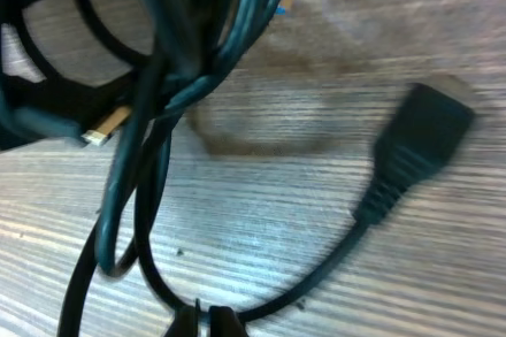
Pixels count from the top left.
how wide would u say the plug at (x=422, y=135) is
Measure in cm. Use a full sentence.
The plug at (x=422, y=135) measures 2 centimetres across.
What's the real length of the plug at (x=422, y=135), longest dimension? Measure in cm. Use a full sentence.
In real life, the plug at (x=422, y=135) is about 5 centimetres long.
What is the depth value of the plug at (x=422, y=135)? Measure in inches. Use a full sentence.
The camera is separated from the plug at (x=422, y=135) by 4 inches.
